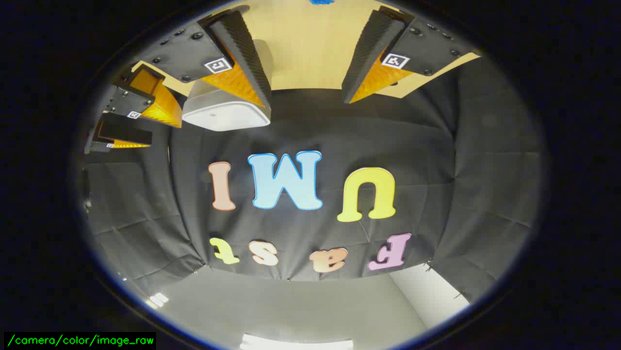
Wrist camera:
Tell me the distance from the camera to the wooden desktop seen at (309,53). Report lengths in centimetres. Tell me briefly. It's about 42.9 cm away.
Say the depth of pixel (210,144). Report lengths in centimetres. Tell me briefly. 85.8 cm or so.
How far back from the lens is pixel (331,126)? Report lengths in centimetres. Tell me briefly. Somewhere near 81.5 cm.
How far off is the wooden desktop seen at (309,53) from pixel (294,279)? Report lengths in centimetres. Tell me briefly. Just about 158.7 cm.
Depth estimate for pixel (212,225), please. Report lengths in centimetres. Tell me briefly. Roughly 93.9 cm from the viewpoint.
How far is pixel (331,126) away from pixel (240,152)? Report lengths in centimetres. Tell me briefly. About 54.8 cm apart.
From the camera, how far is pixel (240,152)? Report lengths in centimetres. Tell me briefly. 84.9 cm or so.
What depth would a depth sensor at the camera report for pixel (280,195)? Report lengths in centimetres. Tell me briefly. Close to 89.7 cm.
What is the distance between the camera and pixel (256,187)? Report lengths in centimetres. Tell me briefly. I'd say 86.5 cm.
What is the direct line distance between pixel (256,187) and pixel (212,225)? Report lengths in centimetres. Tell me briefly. Somewhere around 57.1 cm.
